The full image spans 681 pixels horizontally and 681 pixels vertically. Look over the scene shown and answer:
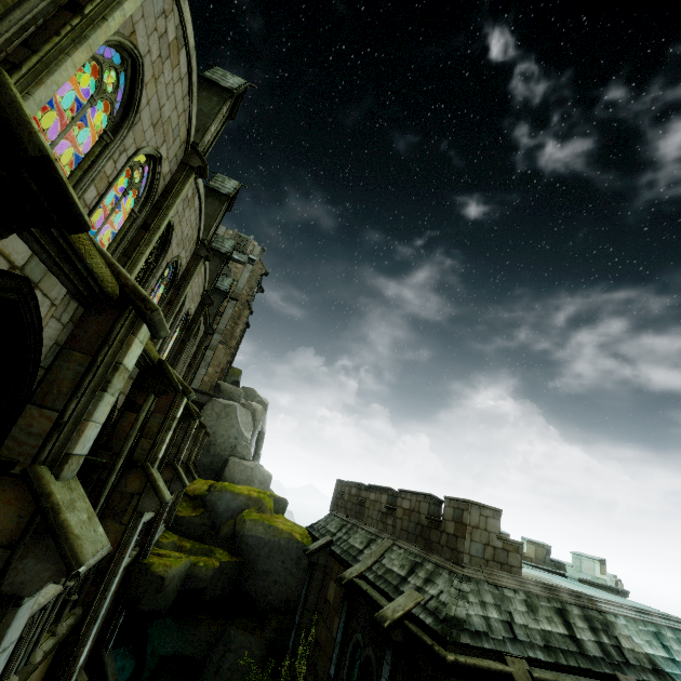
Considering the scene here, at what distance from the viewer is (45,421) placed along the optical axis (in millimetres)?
3855

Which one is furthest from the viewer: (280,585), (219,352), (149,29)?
(219,352)

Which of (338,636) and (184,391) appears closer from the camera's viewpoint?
(184,391)

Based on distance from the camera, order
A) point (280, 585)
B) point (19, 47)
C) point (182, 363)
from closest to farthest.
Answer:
point (19, 47)
point (280, 585)
point (182, 363)

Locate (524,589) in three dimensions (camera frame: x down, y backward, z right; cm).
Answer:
(765, -1057, 565)

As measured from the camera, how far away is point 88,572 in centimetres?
777

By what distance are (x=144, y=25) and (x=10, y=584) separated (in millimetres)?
10549

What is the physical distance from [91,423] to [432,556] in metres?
11.8

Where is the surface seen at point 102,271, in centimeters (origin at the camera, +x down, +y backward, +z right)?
(-77, -391, -268)

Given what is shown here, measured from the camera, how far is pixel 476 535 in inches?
433

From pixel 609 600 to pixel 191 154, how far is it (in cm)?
2115

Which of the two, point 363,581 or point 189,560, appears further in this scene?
point 189,560

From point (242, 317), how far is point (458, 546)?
28139mm

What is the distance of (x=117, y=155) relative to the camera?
28.2 ft

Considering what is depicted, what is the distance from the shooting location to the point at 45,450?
374cm

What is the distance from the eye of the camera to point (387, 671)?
9695mm

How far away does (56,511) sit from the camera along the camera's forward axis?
3577 mm

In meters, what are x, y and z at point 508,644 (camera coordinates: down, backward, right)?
(7.92, -8.97, 4.37)

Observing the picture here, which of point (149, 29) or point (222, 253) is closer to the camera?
point (149, 29)

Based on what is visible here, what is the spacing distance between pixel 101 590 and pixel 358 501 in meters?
13.7

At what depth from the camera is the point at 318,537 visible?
64.4ft

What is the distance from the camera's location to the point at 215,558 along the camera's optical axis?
17.8m

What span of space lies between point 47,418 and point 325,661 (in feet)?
51.4
